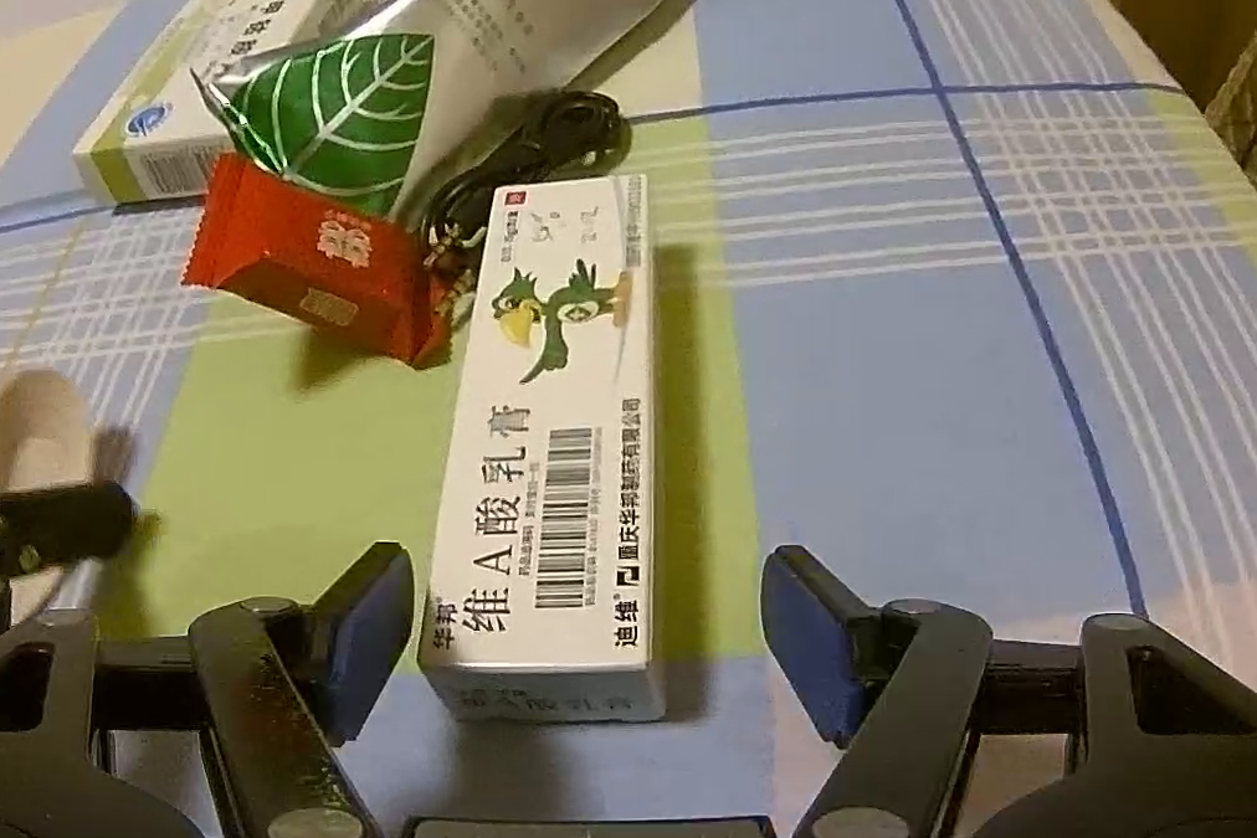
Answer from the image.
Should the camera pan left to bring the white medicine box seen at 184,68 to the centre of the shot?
Yes
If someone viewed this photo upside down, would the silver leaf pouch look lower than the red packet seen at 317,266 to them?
Yes
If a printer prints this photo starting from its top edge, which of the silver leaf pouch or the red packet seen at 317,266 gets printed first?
The silver leaf pouch
